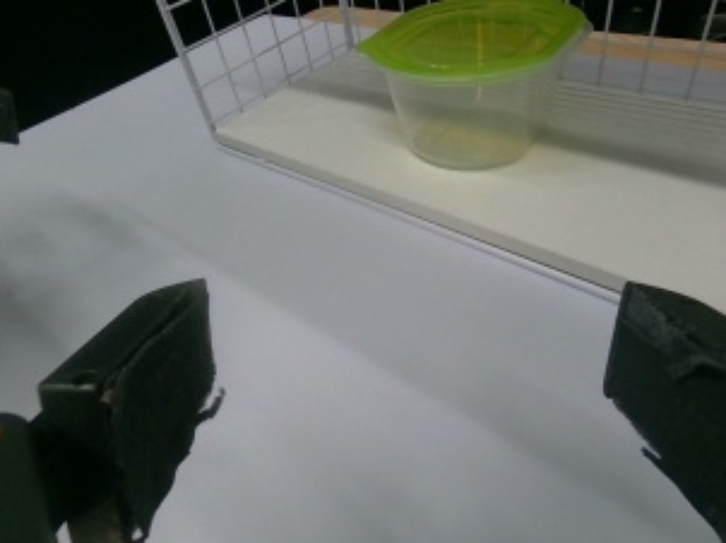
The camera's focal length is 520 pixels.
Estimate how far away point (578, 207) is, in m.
0.248
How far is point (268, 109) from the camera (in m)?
0.385
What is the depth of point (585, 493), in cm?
16.9
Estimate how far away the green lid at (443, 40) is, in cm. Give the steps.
True size ≈ 10.2 cm
Edge pixels: (369, 40), (575, 40)
Size in pixels = 575 - 369 = 206 px
Depth = focal length * true size / size in pixels = 520 * 10.2 / 206 = 25.7 cm
